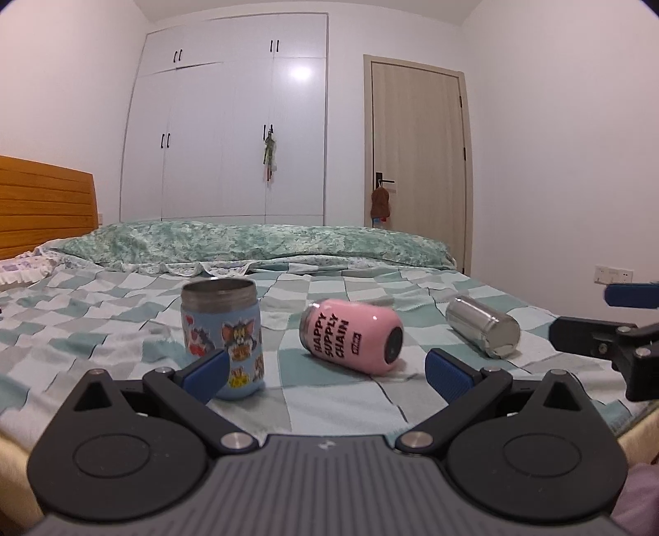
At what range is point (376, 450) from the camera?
0.06 metres

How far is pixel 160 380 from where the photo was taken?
0.09 metres

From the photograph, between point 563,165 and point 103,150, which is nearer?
point 563,165

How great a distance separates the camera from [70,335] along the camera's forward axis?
36.9 cm

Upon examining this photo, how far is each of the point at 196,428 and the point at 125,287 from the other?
3.021ft

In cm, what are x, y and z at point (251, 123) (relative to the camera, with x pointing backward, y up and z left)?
(-214.3, 118.4, 60.3)

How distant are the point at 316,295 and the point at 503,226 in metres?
1.87

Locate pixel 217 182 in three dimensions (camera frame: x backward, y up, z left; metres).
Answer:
(-2.194, 0.714, 0.856)

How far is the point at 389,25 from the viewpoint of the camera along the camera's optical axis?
6.805ft

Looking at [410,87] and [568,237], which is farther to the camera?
[410,87]

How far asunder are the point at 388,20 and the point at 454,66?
2.445 feet

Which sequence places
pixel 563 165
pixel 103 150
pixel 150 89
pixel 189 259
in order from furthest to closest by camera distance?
pixel 150 89 > pixel 103 150 > pixel 563 165 > pixel 189 259

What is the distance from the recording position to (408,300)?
2.205ft

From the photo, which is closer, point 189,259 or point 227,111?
point 189,259

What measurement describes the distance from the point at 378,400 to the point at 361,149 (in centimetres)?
224.8

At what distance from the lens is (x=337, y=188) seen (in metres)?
2.27

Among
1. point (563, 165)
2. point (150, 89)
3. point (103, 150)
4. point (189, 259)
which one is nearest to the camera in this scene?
point (189, 259)

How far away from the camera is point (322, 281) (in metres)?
0.92

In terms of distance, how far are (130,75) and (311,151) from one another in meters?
1.88

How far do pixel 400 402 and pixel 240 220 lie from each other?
7.121 ft

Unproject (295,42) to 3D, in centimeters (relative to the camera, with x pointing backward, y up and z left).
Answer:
(-205.4, 196.6, 28.2)

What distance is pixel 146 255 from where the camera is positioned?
3.506 feet

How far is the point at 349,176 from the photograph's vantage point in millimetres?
2263
